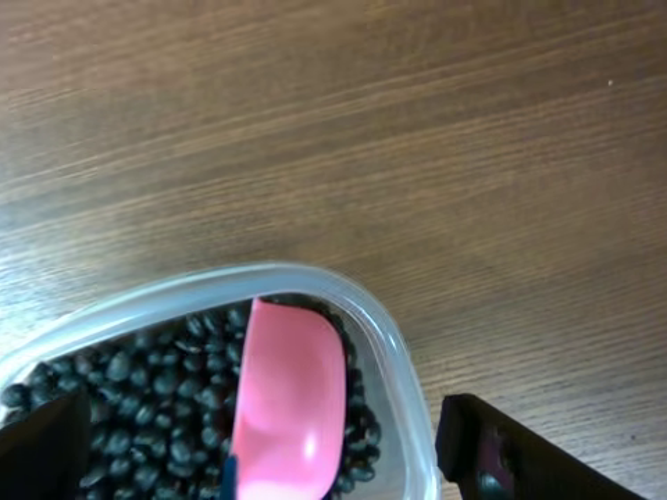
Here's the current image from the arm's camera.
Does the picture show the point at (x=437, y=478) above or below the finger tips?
Below.
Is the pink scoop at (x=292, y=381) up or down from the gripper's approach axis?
Down.
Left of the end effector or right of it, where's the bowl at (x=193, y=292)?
Left.
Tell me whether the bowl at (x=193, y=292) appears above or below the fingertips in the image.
Above.
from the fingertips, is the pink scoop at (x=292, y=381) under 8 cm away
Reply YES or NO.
YES.
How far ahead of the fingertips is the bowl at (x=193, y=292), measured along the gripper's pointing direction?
About 6.0 cm.
